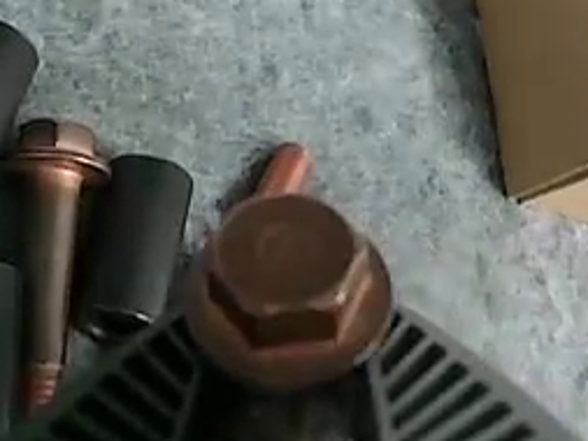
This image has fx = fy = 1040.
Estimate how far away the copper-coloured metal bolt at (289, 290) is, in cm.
10.9
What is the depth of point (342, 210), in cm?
24.3
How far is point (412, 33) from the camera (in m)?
0.283
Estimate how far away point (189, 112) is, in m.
0.226
